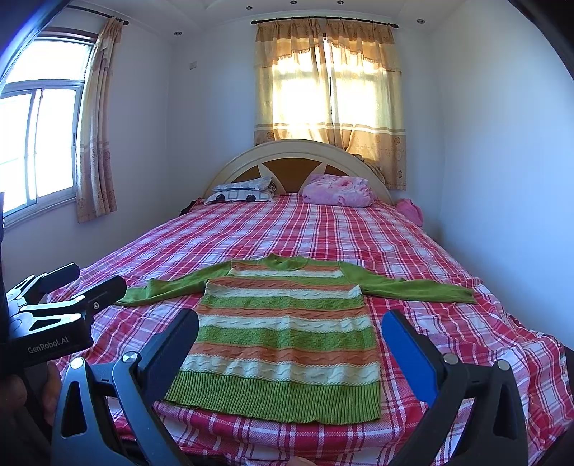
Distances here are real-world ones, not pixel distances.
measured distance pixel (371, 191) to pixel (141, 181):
7 ft.
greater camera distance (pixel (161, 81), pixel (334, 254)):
Pixel (161, 81).
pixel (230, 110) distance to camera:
6 ft.
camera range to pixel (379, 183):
6 ft.
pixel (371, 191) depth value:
5 ft.
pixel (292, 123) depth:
6 ft.
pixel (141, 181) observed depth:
6 ft.
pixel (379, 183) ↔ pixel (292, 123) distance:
3 ft.
